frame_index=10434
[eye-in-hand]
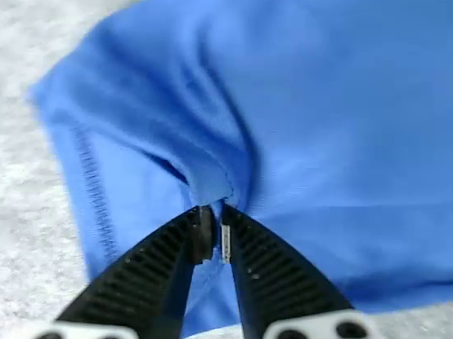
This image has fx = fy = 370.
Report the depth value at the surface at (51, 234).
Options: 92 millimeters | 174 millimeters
174 millimeters
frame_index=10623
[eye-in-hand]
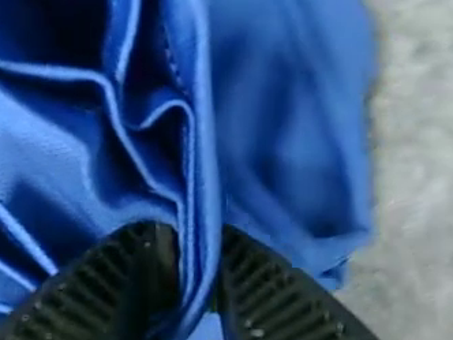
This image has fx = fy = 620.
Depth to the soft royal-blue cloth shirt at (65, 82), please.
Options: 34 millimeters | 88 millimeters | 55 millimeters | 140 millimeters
140 millimeters
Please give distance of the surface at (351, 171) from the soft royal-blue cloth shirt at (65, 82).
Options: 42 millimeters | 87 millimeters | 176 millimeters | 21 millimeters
87 millimeters
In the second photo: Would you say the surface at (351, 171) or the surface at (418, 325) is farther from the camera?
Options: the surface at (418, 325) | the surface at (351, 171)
the surface at (418, 325)
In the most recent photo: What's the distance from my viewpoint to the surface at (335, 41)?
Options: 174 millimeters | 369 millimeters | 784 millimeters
174 millimeters
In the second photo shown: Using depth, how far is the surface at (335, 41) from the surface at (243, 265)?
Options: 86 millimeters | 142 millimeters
86 millimeters
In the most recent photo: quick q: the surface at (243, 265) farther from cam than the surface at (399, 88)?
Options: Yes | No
No
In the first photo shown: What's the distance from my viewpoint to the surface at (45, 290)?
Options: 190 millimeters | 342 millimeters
190 millimeters
